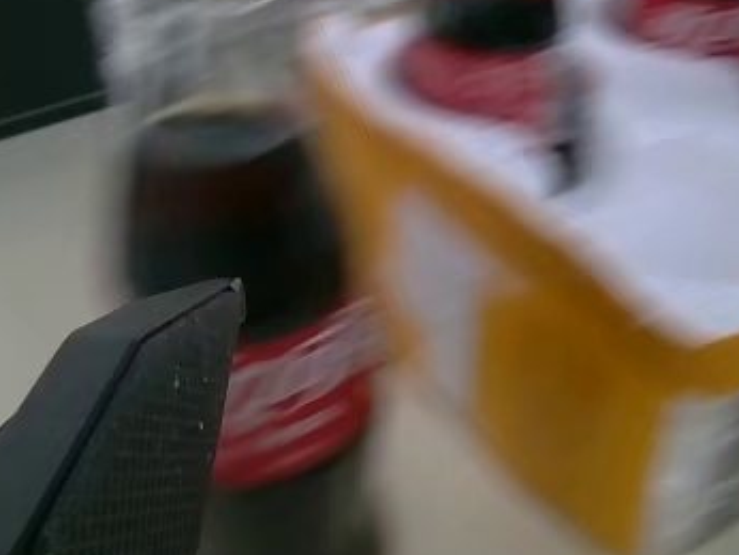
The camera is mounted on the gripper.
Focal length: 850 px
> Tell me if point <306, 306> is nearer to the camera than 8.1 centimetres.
nope
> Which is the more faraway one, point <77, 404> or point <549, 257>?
Between point <77, 404> and point <549, 257>, the object deeper in the scene is point <549, 257>.
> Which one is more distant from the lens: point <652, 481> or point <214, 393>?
Checking point <652, 481> against point <214, 393>, the farther from the camera turns out to be point <652, 481>.
